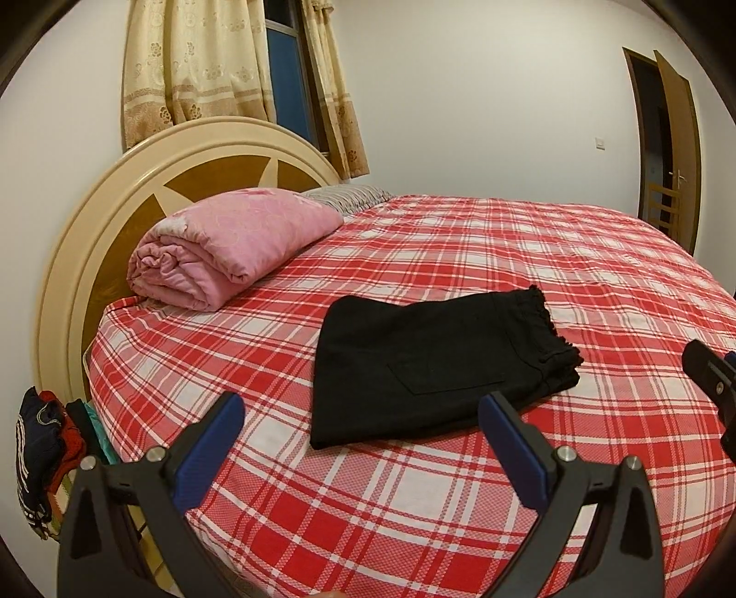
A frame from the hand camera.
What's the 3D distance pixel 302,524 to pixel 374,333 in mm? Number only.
236
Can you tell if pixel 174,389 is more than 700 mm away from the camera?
No
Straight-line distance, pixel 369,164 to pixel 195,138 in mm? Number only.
1379
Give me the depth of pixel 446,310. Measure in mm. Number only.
363
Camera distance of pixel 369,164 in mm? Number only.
1887
